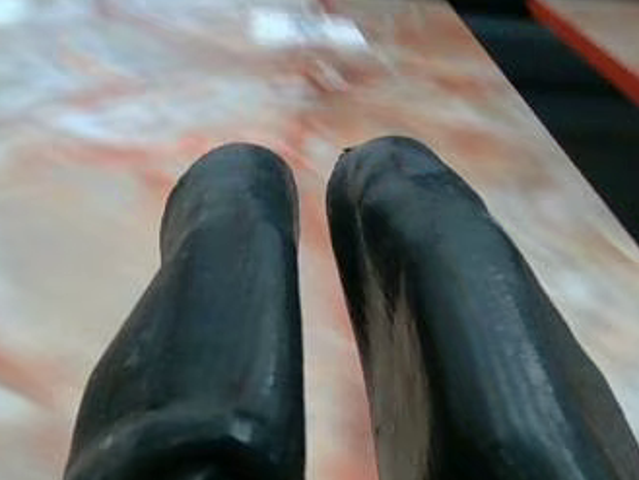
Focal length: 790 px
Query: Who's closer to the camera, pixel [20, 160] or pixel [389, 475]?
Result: Pixel [389, 475]
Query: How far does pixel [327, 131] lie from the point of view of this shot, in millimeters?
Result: ~445 mm
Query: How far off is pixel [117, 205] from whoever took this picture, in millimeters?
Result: ~343 mm
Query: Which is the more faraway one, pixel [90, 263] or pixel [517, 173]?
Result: Pixel [517, 173]
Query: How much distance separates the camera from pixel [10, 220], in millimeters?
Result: ~325 mm
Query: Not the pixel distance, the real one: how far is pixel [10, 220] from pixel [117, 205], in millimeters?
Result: ~45 mm
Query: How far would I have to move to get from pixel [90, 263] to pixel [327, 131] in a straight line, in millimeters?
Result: ~186 mm
